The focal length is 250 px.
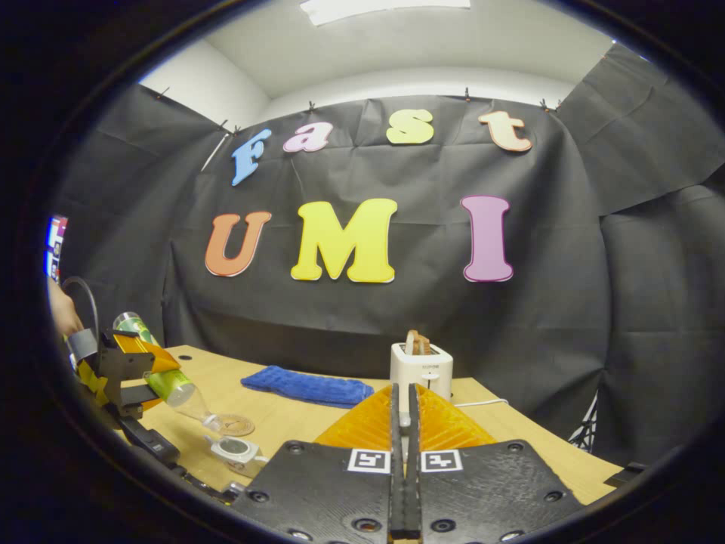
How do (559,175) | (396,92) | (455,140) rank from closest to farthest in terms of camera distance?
(559,175) → (455,140) → (396,92)

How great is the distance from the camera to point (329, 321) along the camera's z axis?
0.730 metres

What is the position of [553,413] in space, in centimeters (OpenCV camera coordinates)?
(54.9, 49.8, 44.0)

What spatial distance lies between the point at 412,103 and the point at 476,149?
487mm

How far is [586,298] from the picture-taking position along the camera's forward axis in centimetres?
46.9

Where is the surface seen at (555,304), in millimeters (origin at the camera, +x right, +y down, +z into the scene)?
(540, 104, 524)

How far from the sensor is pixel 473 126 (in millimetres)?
777

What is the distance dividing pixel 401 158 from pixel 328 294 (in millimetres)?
618

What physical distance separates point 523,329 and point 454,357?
23.3 cm

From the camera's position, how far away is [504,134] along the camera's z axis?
2.330ft

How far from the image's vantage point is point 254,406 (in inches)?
18.14

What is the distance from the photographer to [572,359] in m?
0.458

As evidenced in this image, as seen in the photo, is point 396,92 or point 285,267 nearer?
point 285,267

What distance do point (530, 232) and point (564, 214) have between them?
15.0 centimetres

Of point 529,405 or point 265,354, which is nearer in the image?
point 529,405

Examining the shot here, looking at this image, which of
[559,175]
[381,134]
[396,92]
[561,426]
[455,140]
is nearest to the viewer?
[561,426]

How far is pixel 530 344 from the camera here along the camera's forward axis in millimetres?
547

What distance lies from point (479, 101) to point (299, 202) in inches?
40.30

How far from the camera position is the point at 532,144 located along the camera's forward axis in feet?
2.121

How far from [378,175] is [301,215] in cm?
32.2

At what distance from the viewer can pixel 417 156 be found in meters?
0.804

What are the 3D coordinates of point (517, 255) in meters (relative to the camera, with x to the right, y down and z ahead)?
(0.447, -0.059, 0.601)

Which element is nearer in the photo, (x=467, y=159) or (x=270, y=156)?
(x=467, y=159)
